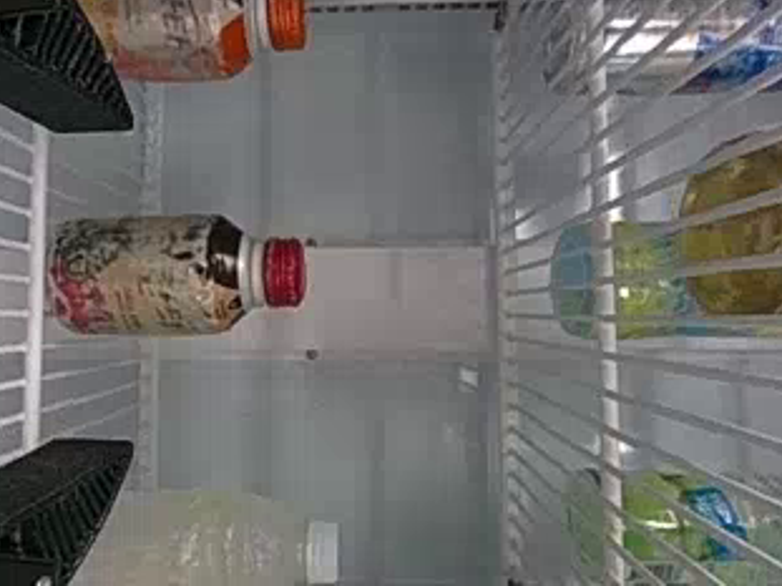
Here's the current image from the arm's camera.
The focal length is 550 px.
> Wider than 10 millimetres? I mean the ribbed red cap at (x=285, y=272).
yes
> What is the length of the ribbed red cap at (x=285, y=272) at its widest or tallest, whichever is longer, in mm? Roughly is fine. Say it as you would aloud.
thirty-four millimetres
